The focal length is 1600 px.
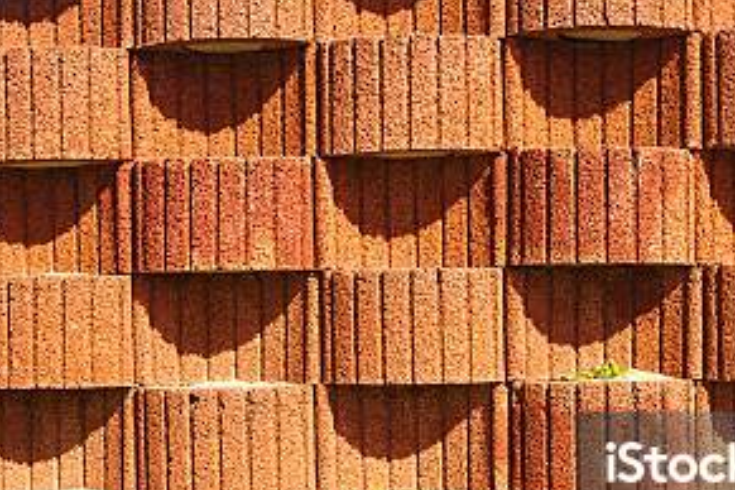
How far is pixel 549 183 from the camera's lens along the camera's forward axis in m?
11.0

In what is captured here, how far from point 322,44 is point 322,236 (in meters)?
1.36

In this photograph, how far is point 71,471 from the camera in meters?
11.7

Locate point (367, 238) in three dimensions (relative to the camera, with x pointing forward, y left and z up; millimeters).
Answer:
(11460, -1, 44)

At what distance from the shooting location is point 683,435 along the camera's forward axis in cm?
1096

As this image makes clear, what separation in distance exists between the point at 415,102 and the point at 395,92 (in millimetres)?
159

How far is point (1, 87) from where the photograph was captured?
1144cm

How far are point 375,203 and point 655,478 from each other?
2765 millimetres

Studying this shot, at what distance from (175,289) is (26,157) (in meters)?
1.39

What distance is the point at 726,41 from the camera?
11034 mm

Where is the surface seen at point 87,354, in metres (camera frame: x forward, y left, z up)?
(11.35, 1.97, -0.78)

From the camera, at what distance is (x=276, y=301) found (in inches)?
453

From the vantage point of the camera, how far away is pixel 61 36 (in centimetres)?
1178

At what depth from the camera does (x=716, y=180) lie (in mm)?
11245

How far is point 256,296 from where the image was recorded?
455 inches

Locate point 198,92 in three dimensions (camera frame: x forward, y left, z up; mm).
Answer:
(11659, 1216, 1098)

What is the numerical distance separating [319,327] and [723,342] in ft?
9.32

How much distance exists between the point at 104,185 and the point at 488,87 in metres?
2.87
